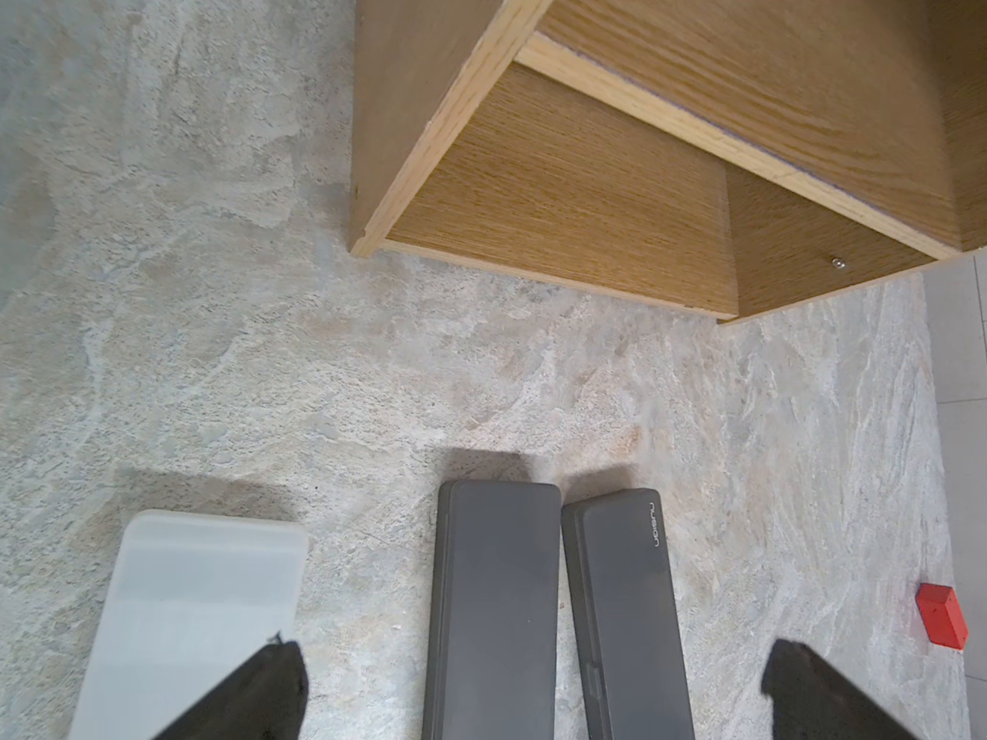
Would a move to the left bring the gripper in line with the matte black slim case @ (614, 538)? (Y/N)
N
Tell me the along-axis distance from the gripper's tips to the matte black slim case @ (614, 538).
Along the tool axis, the matte black slim case @ (614, 538) sits beyond the tool tip by 168 millimeters.
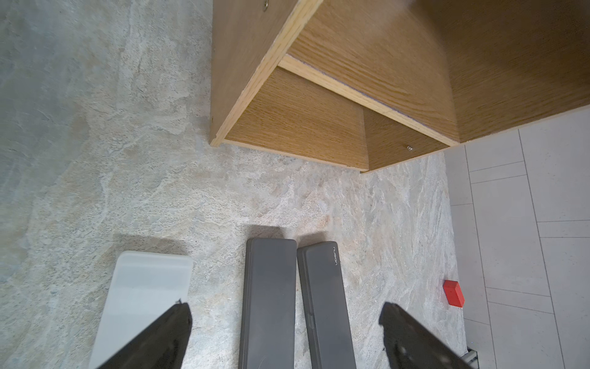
Would a move to the left bring the gripper in line with the matte black slim case @ (318, 258)? (Y/N)
N
Tell me the along-axis distance from the gripper's tips to the matte black slim case @ (318, 258).
Along the tool axis, the matte black slim case @ (318, 258) sits beyond the tool tip by 170 millimeters.
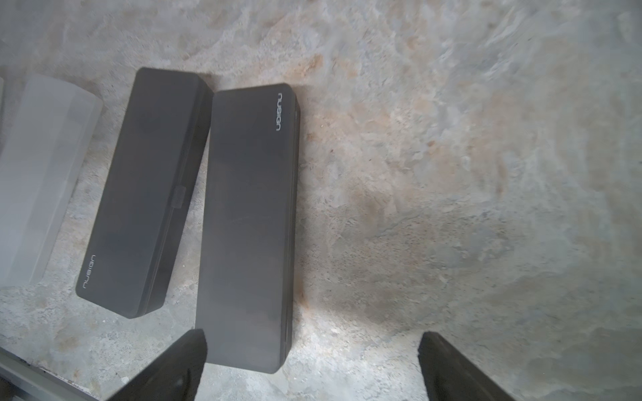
Would a move to the left bring the gripper in line with the black case @ (128, 263)? (Y/N)
Y
Tell me the along-axis distance from the gripper's tips to the black case @ (128, 263).
Along the tool axis, the black case @ (128, 263) sits beyond the tool tip by 88 millimeters.
